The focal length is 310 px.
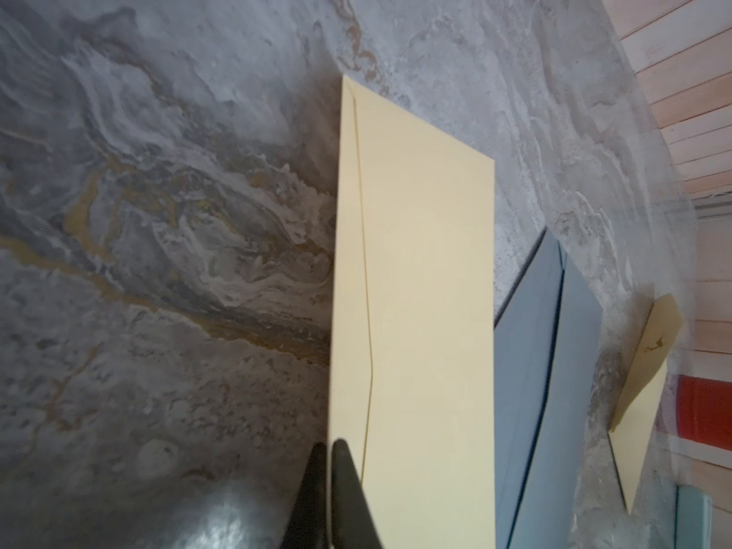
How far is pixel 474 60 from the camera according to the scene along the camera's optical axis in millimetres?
182

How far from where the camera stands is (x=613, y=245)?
12.94 inches

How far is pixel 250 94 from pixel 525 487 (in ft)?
0.823

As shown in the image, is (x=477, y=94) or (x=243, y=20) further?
(x=477, y=94)

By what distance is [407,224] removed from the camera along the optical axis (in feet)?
0.461

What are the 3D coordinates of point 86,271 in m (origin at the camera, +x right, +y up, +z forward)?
(-0.070, 0.001, 0.070)

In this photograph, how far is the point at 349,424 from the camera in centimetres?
11.6

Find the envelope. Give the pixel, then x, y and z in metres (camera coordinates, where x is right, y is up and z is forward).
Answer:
[426,284], at (0.027, -0.005, 0.147)

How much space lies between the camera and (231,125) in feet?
0.308

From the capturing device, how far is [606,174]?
12.59 inches

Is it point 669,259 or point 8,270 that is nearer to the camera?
point 8,270

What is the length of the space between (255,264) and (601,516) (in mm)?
380

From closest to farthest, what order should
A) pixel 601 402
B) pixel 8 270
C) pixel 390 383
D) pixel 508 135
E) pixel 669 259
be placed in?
1. pixel 8 270
2. pixel 390 383
3. pixel 508 135
4. pixel 601 402
5. pixel 669 259

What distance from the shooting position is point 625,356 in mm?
347

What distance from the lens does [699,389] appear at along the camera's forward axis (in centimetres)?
50.0

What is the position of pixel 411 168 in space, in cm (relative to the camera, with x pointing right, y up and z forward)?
(2.0, 4.5, 14.3)

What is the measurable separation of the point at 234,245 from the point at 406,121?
0.312ft
